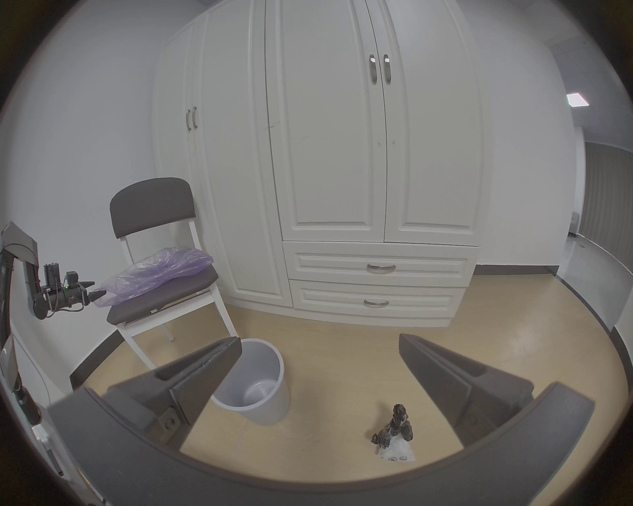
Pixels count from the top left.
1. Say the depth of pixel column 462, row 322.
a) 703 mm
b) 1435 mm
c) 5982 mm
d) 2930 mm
a)
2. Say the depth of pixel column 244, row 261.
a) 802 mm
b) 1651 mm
a)
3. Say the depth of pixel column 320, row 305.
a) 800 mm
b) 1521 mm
a)
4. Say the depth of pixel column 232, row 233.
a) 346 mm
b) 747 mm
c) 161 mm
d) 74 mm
b)
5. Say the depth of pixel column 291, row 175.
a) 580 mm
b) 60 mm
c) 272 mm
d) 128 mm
a)
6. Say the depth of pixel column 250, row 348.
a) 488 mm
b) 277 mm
a)
